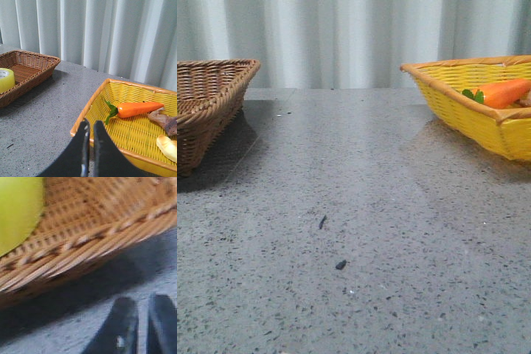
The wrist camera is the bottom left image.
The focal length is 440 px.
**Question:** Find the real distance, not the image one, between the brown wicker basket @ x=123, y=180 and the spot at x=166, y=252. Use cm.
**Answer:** ~5.8 cm

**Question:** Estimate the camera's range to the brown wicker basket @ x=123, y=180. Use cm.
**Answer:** ~27.9 cm

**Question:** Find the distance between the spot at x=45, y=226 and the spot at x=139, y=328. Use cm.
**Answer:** ~20.3 cm

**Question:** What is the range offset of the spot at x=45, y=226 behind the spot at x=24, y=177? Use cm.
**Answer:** ~3.9 cm

